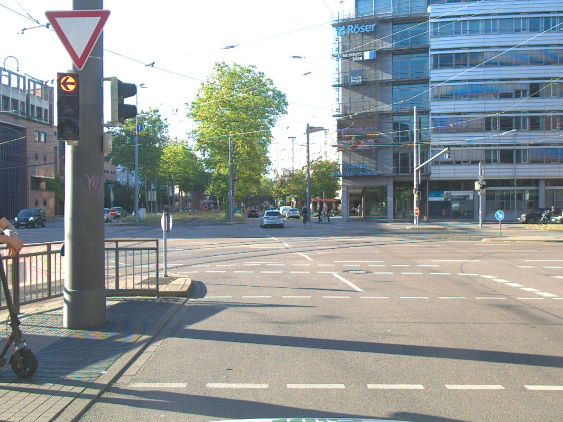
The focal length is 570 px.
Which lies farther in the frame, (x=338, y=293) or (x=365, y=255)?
(x=365, y=255)

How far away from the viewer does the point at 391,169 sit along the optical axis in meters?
62.7

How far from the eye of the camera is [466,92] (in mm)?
59674

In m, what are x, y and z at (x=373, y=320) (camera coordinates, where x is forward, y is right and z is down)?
(8.01, 1.30, 1.48)

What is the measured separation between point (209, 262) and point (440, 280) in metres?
7.16

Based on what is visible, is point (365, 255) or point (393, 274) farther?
point (365, 255)

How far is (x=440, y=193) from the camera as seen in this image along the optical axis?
62.4 meters

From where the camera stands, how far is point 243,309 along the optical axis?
344 inches

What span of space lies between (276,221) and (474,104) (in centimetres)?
2745

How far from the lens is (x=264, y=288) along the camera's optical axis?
1120 cm

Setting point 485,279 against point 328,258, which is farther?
point 328,258

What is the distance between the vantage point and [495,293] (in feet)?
34.9

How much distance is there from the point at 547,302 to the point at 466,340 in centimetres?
371

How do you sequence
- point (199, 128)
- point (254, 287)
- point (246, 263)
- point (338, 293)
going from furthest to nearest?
point (199, 128) > point (246, 263) > point (254, 287) > point (338, 293)

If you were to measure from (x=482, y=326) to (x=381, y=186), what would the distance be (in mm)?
61493

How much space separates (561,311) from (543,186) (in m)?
55.5

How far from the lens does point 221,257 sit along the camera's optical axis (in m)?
18.6

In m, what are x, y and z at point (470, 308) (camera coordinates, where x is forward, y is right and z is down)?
(9.07, 3.03, 1.49)

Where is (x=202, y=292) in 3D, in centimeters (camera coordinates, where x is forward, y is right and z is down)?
(1057, -146, 144)

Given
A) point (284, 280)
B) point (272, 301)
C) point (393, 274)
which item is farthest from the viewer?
point (393, 274)

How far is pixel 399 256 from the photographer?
18326mm

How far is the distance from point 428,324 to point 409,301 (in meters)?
1.79

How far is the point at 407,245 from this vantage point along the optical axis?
22836mm
